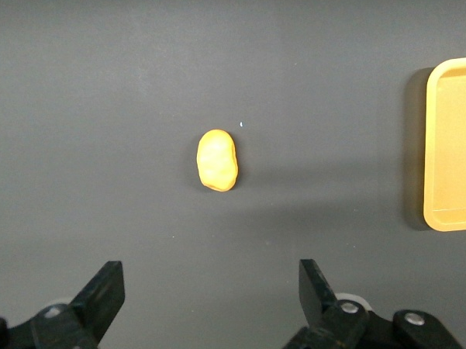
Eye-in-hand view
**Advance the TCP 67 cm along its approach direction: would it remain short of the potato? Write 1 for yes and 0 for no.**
0

